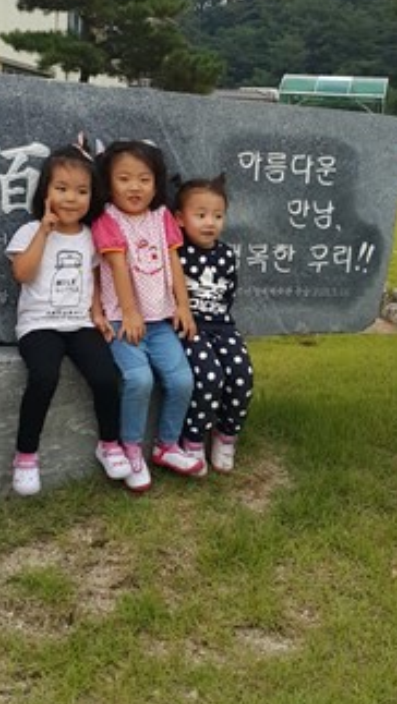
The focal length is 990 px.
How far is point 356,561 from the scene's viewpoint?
287 centimetres

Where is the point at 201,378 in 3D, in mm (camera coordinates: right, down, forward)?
(11, 82, 3123)

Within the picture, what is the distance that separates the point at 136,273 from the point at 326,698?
1425 mm

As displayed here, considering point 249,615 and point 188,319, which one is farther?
point 188,319

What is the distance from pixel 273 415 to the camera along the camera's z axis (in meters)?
3.92

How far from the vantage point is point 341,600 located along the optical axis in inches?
106

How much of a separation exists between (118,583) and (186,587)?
18 centimetres

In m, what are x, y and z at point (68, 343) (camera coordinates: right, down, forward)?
(-0.39, -0.03, 3.03)

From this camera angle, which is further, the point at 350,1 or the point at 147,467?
the point at 350,1

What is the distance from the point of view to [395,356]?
5.75 meters

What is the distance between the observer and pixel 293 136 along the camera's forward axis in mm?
3576

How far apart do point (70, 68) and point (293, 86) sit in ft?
57.1

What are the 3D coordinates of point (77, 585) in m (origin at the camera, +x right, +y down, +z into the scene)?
(-0.32, 0.62, 2.69)

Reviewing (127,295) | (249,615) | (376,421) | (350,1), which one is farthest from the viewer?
(350,1)

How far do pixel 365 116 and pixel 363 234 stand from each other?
44 centimetres

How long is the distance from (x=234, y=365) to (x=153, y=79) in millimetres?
15367

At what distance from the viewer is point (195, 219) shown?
326 cm

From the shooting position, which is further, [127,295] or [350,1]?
[350,1]

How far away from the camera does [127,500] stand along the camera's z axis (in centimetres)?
308

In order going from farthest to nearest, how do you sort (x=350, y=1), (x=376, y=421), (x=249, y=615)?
(x=350, y=1)
(x=376, y=421)
(x=249, y=615)

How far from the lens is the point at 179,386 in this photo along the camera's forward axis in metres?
3.07

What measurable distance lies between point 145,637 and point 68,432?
0.85m

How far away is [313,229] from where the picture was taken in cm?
366
